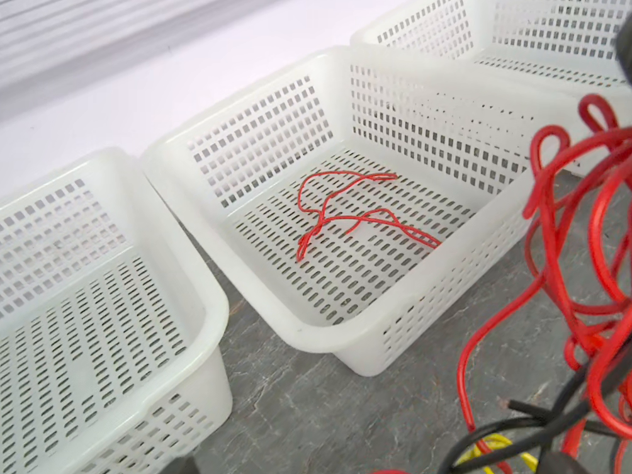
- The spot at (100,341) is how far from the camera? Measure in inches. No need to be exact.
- 17 inches, roughly.
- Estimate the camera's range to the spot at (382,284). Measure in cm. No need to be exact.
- Maybe 36 centimetres.
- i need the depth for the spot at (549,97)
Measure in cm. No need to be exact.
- Approximately 30 centimetres.
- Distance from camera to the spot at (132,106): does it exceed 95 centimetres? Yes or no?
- no
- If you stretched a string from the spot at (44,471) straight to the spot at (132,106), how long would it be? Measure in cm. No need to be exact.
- About 38 centimetres.
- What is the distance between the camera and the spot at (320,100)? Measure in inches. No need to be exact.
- 21 inches from the camera.
